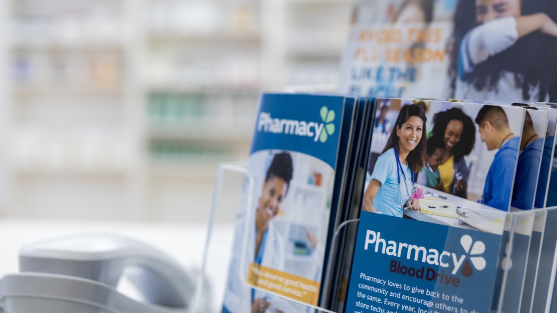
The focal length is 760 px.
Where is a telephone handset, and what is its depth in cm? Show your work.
Position in the image: (113, 265)
Endpoints: (24, 246), (194, 284)
Span in pixels = √((194 − 24)² + (284 − 246)²) = 174 px
Physical span ≈ 17.0 cm
Distance from the camera = focal length × physical span ÷ span in pixels = 760 × 17.0 ÷ 174 = 74.3 cm
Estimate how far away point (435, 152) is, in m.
0.609
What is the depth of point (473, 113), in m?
0.599
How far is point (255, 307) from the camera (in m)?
0.702
